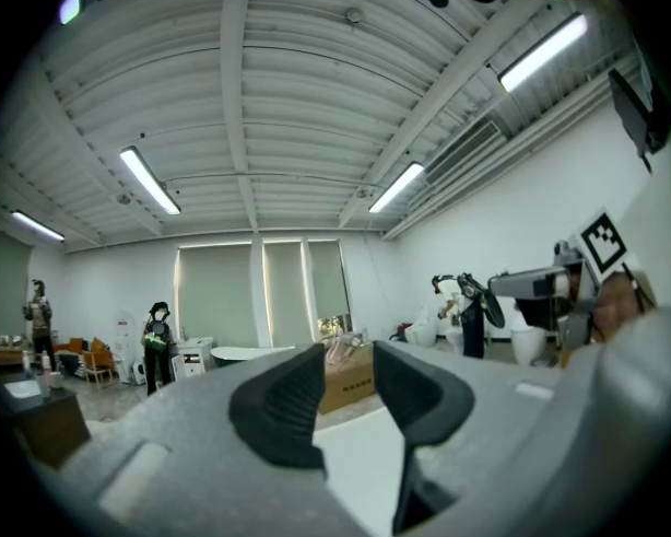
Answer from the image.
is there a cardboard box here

Yes.

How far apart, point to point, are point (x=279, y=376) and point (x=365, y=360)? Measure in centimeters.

196 cm.

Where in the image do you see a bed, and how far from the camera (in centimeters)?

Not in frame.

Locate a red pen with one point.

Not in this picture.

